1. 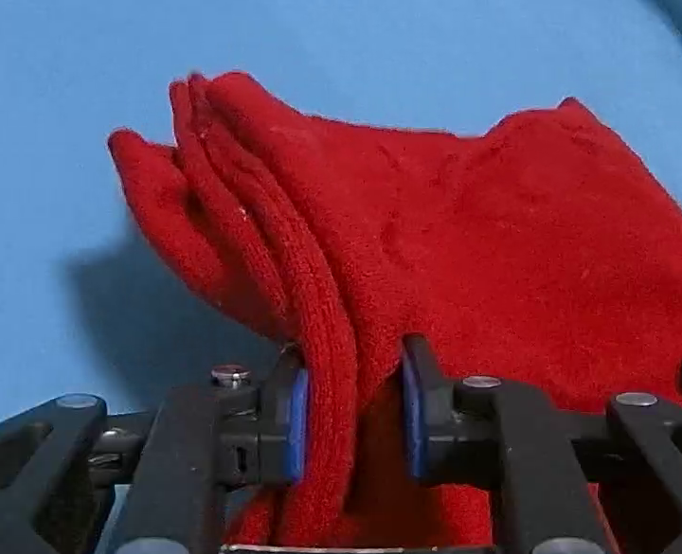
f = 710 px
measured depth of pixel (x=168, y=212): 0.169 metres
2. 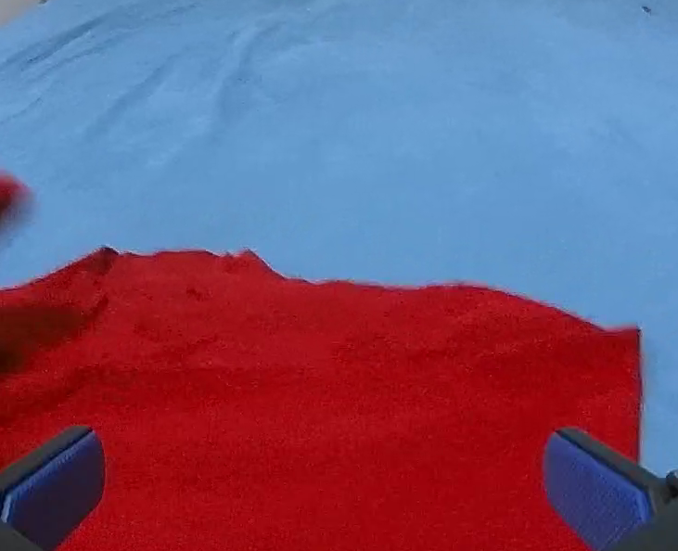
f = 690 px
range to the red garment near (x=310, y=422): 0.289 metres
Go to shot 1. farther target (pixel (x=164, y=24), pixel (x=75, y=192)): pixel (x=164, y=24)
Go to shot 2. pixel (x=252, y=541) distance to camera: 0.236 metres
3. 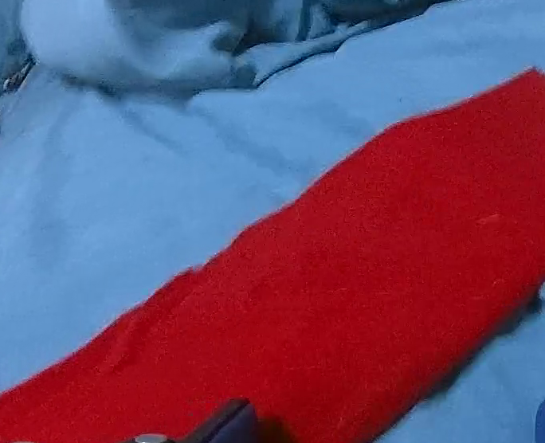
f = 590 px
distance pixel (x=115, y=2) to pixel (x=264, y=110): 0.140 metres
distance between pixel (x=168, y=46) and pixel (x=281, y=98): 0.099 metres
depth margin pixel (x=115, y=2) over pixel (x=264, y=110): 0.050 metres
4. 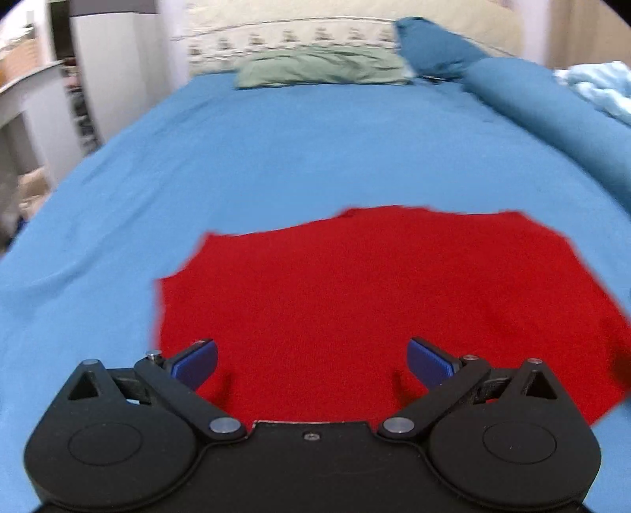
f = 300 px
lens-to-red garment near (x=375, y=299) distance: 0.214 metres
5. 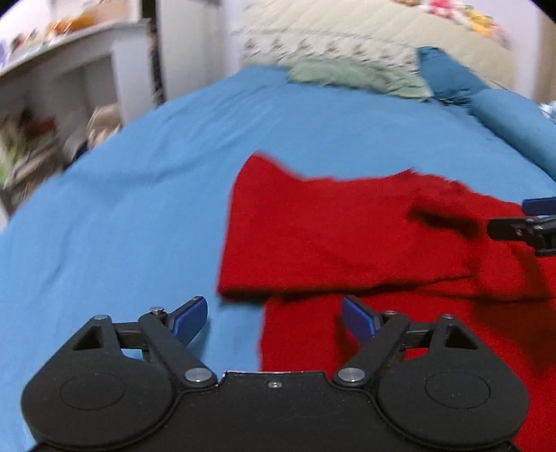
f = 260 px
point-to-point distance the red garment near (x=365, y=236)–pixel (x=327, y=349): 0.109 metres
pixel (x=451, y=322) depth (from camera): 0.082 metres
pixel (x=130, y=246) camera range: 0.212 metres
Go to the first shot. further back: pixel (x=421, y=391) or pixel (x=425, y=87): pixel (x=425, y=87)
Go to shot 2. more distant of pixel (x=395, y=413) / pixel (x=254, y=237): pixel (x=254, y=237)
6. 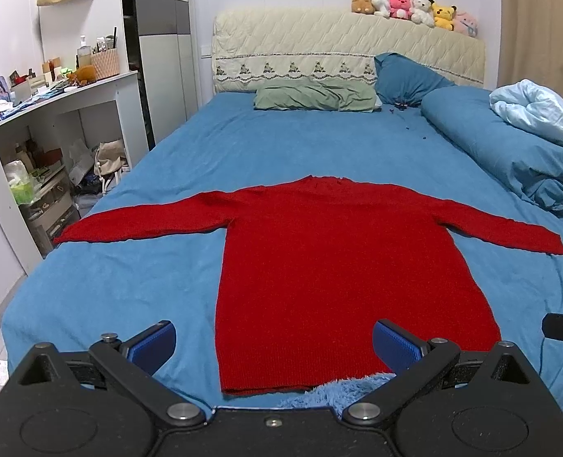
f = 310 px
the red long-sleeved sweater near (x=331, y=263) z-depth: 0.494 metres
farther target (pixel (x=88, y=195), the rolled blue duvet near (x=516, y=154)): pixel (x=88, y=195)
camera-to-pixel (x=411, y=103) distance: 1.547 metres
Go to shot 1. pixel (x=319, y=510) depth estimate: 0.131 metres
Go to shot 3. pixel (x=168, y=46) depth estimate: 0.362 metres
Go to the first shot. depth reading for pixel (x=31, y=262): 0.236 metres
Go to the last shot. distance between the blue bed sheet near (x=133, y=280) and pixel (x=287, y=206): 0.347 metres
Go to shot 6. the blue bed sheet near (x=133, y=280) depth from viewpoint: 0.474 metres
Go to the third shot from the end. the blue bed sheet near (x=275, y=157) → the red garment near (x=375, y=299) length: 0.286 metres
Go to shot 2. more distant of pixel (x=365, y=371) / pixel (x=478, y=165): pixel (x=478, y=165)
